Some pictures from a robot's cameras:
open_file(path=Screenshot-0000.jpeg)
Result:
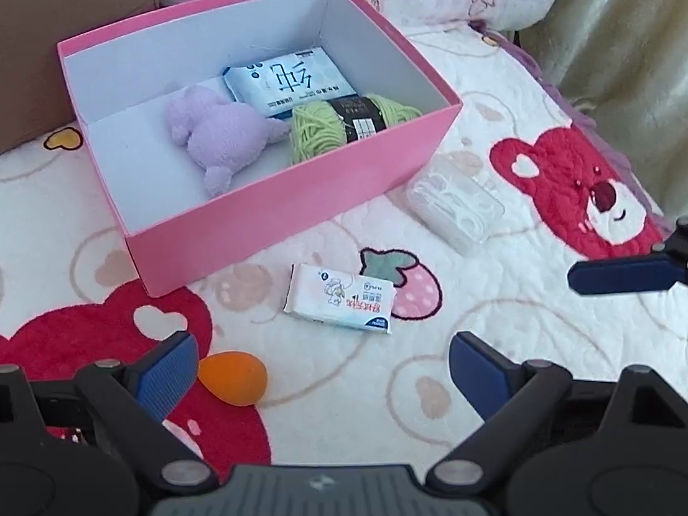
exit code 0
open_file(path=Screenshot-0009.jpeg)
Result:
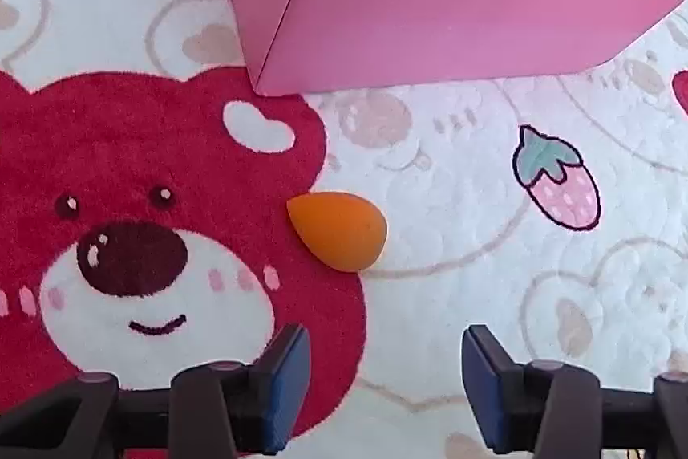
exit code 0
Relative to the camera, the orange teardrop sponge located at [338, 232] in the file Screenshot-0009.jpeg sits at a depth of 30.4 cm.
